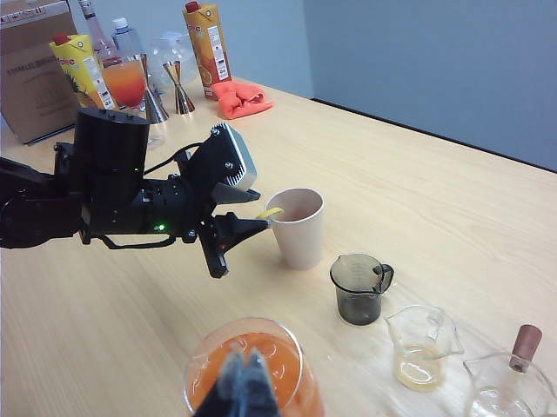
- How far left/right must the TCP travel to sit in line with the off-white tapered paper cup at pixel (298, 226)?
- For the off-white tapered paper cup at pixel (298, 226): 2.1 cm right.
- With 10 cm more along my pointing direction, would I still be short of the off-white tapered paper cup at pixel (298, 226)? Answer yes or no.
- yes
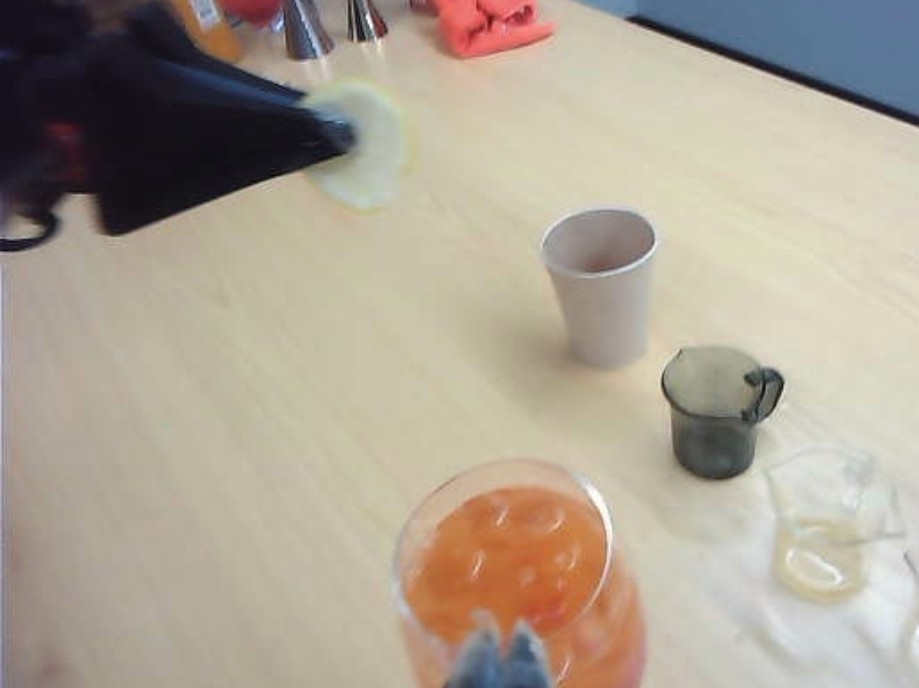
- How far left/right must the TCP travel to sit in line with the lemon slice at pixel (359, 179)?
- For the lemon slice at pixel (359, 179): 7.6 cm left.
- With 9 cm more along my pointing direction, would I still be short of the lemon slice at pixel (359, 179)? Answer yes or no.
- yes
